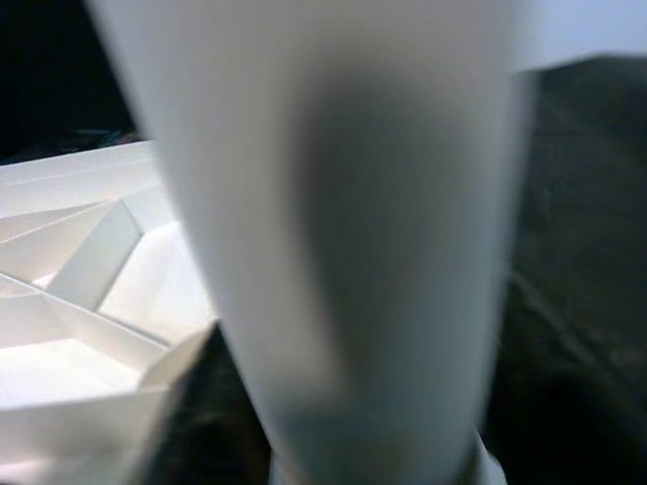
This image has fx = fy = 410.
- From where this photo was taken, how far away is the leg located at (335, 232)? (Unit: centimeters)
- 4.9 centimeters
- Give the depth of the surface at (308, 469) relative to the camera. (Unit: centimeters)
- 6.3 centimeters
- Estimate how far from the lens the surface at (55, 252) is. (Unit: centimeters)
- 23.9 centimeters
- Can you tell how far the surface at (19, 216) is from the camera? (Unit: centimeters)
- 26.6 centimeters
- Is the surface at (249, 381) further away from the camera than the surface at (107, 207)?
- no
